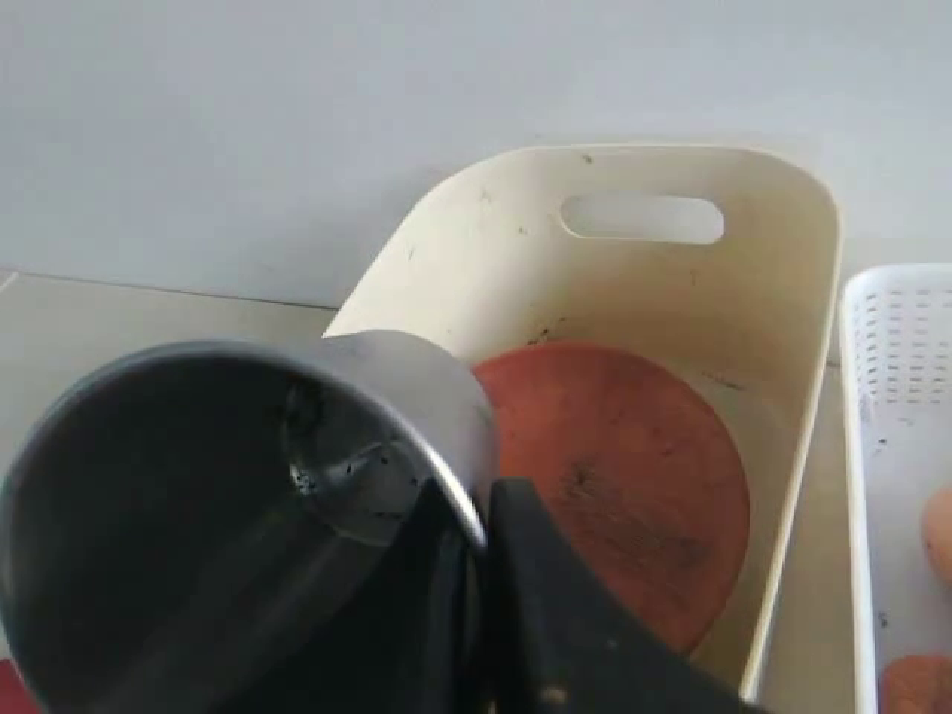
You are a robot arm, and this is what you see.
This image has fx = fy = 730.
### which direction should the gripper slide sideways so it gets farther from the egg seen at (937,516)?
left

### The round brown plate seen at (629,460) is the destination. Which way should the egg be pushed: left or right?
left

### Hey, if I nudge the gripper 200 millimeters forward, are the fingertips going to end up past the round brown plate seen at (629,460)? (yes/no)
Yes

